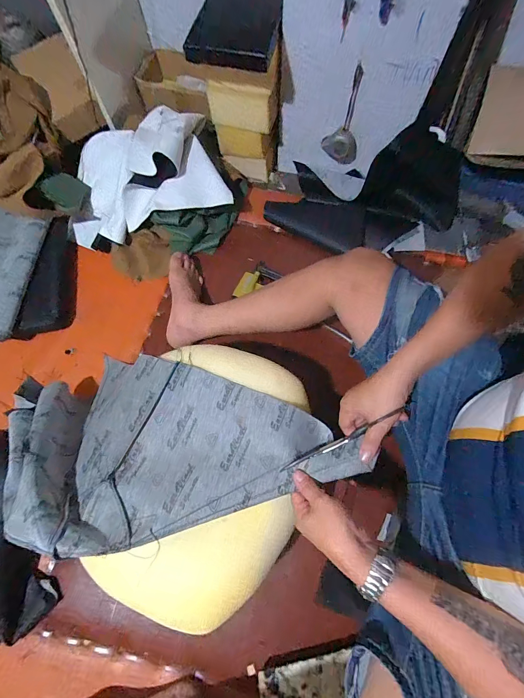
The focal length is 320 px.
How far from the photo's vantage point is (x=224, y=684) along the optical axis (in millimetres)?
573

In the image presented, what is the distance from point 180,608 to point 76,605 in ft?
1.031

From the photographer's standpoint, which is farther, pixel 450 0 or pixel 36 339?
pixel 36 339

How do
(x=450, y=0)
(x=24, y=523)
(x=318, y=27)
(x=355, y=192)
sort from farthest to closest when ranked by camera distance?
(x=355, y=192), (x=318, y=27), (x=450, y=0), (x=24, y=523)

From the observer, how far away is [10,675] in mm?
579

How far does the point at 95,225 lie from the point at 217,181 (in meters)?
0.346

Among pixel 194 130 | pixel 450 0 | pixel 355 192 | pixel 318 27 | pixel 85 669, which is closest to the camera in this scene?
pixel 450 0

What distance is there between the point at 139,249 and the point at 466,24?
79.9 centimetres

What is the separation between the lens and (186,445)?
1.696ft

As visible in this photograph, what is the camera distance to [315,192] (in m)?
0.875

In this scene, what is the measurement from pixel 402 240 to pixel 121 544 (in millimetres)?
857

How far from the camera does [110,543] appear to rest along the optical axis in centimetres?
44.3

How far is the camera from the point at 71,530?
0.452m

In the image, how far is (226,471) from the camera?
494 millimetres

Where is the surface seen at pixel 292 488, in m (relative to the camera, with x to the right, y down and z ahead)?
(0.045, 0.208, 0.479)

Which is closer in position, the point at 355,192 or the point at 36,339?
the point at 36,339

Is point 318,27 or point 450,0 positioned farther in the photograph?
point 318,27

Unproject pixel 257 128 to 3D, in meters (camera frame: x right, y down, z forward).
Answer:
(-0.010, -0.523, 0.761)

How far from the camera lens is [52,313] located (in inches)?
31.11

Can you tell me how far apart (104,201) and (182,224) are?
0.209m

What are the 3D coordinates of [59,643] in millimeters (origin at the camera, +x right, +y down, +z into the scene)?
(-377, 546, 597)

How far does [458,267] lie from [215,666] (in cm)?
101.0

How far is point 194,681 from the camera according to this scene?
0.575 m
